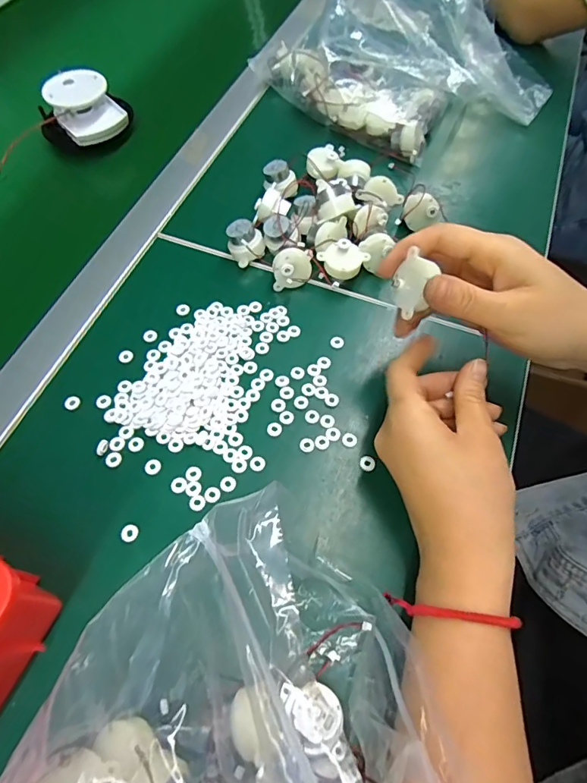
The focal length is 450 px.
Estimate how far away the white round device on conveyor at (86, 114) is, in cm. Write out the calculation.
Opposite edges: (39, 111), (132, 111)
Actual size ~ 9.8 cm
Apparent size = 132 - 39 = 93 px
Distance from the camera = focal length * actual size / apparent size = 450 * 9.8 / 93 = 47.4 cm
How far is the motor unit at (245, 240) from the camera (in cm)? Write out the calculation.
Opposite edges: (234, 220), (258, 259)
Actual size ~ 4.1 cm
Apparent size = sqrt((258 - 234)**2 + (259 - 220)**2) = 46 px
Distance from the camera = focal length * actual size / apparent size = 450 * 4.1 / 46 = 40.1 cm
